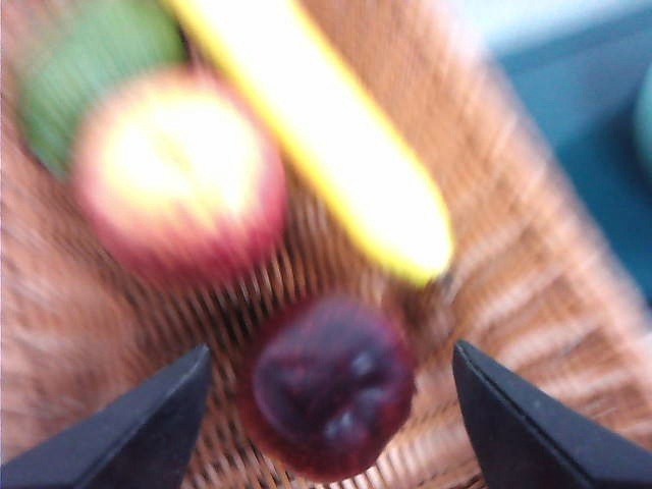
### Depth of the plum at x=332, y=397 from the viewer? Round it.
I'd estimate 14 centimetres.

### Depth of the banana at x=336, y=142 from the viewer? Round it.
I'd estimate 19 centimetres.

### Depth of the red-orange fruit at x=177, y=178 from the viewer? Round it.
I'd estimate 15 centimetres.

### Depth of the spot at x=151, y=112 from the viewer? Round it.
I'd estimate 16 centimetres.

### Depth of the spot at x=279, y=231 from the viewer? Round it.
I'd estimate 18 centimetres.

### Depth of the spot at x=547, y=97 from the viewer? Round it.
I'd estimate 26 centimetres.

